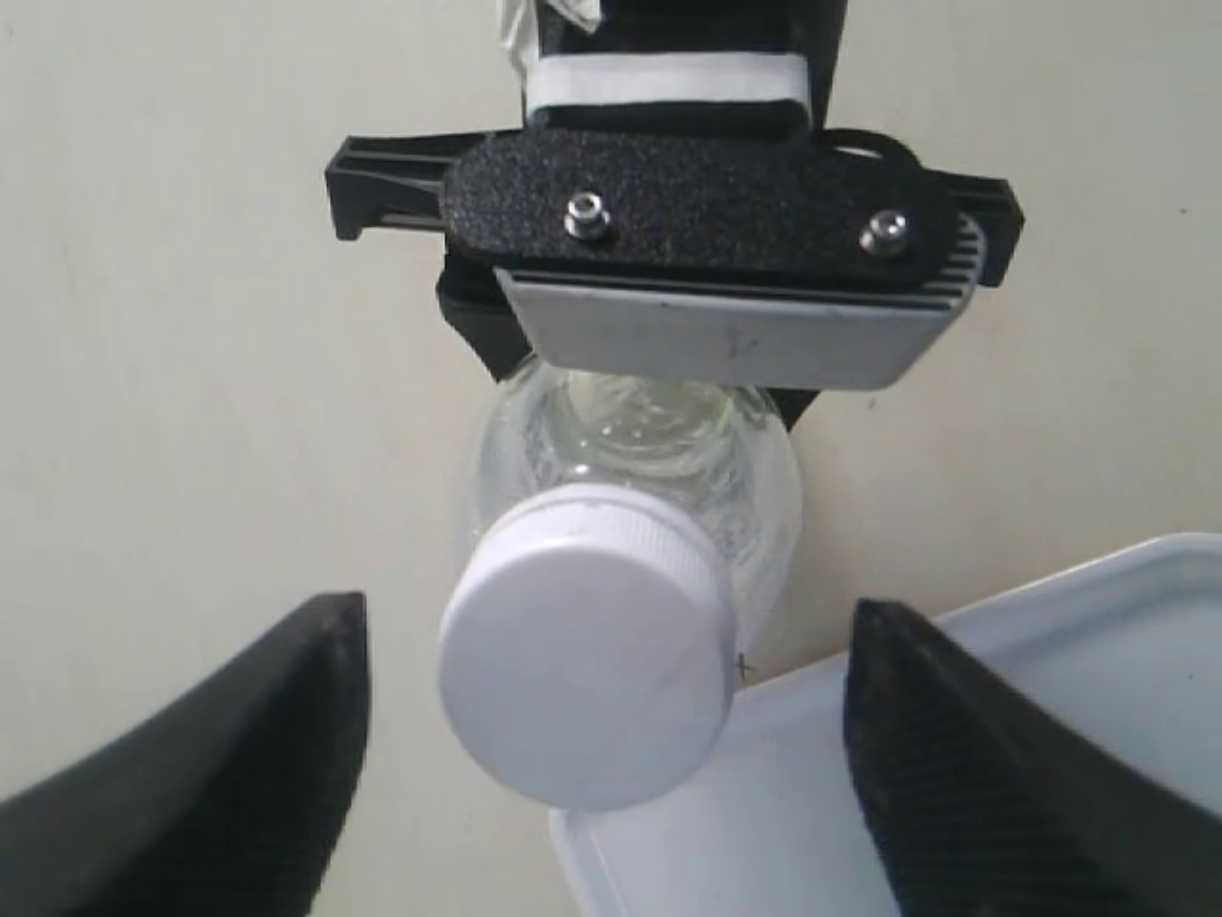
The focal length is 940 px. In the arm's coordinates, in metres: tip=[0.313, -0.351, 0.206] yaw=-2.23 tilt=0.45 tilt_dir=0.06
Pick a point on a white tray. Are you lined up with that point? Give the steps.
White tray: pixel (1114, 640)
Going straight down, the gripper lands at: (625, 661)
Gap right in the picture ≈ 0.100 m
Gap up in the picture ≈ -0.047 m, after correcting for the viewing angle (in raw pixels, the point is above the landing spot)
Picture right, in the arm's axes = (cos(yaw), sin(yaw)) = (cos(-2.23), sin(-2.23)) = (-0.612, -0.790)
Picture up, in the arm's axes = (-sin(yaw), cos(yaw)) = (0.790, -0.612)
Move = gap right × picture right + gap up × picture up = 0.100 × (-0.612, -0.790) + (-0.047) × (0.790, -0.612) = (-0.098, -0.050) m
New position = tip + move = (0.313, -0.351) + (-0.098, -0.050) = (0.215, -0.401) m
Distance to move = √((-0.098)² + (-0.050)²) = 0.110 m
Lined up (within 0.02 m)? 0.110 ≥ 0.02, so no
